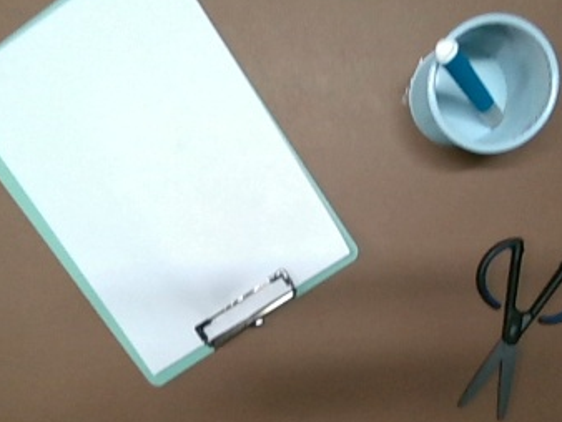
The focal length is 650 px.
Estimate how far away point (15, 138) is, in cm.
53.7
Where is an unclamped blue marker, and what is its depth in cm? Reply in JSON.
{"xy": [453, 58], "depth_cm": 42.8}
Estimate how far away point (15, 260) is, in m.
0.560
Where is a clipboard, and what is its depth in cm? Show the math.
Location: (115, 117)
Endpoints: (44, 12), (253, 324)
Apparent span = sqrt((253 - 44)^2 + (324 - 12)^2) = 376 px
Real span ≈ 30.7 cm
Depth = focal length * real span / apparent span = 650 * 30.7 / 376 = 53.1 cm
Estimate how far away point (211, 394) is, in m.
0.584
